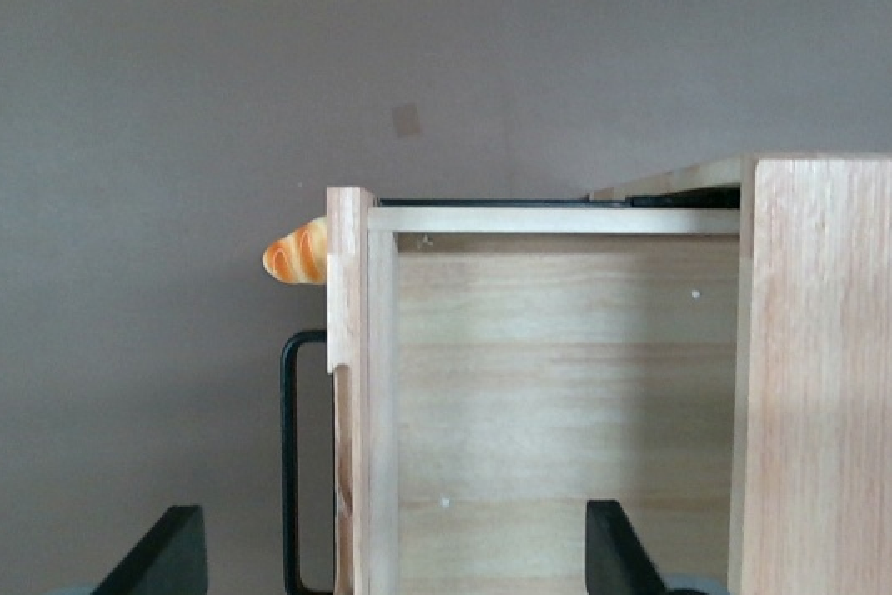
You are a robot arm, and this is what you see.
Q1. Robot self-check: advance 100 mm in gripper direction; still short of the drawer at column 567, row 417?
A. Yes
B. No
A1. A. Yes

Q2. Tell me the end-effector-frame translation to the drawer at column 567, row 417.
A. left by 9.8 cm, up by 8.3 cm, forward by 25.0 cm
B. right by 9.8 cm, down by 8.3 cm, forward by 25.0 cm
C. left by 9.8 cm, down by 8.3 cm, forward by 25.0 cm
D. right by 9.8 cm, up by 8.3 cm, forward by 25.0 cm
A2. B. right by 9.8 cm, down by 8.3 cm, forward by 25.0 cm

